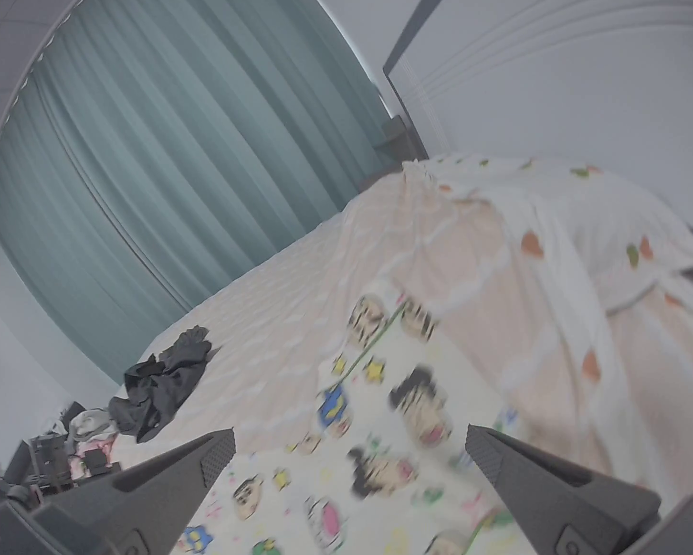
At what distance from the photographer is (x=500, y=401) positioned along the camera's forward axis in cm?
13.1

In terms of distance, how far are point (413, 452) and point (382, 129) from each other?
1490 millimetres

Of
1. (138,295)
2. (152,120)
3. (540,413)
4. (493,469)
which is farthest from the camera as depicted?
(138,295)

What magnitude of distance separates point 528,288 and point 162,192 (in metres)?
1.698

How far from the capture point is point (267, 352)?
442mm

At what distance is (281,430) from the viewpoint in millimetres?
257

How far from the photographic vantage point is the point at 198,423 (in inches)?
14.46

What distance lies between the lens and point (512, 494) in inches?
1.92

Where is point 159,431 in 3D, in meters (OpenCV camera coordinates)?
(-0.434, 0.340, 0.412)

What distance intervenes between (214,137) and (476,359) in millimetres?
1523

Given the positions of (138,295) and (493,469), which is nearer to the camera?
(493,469)

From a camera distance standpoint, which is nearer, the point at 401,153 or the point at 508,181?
the point at 508,181

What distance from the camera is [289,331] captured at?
1.485 ft

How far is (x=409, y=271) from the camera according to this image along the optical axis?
0.230 metres

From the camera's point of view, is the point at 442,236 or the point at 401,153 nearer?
the point at 442,236

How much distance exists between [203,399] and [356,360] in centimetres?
40.8

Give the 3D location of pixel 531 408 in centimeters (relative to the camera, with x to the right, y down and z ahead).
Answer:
(11.8, 7.9, 11.9)

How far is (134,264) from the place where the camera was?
136.5cm

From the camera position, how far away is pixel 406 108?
90.5 cm

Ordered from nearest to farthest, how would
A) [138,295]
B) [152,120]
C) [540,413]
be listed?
[540,413] → [152,120] → [138,295]

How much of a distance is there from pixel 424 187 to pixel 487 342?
11.82 inches

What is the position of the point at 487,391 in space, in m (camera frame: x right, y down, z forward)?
(0.095, 0.074, 0.140)

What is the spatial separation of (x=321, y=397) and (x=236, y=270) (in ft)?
4.612
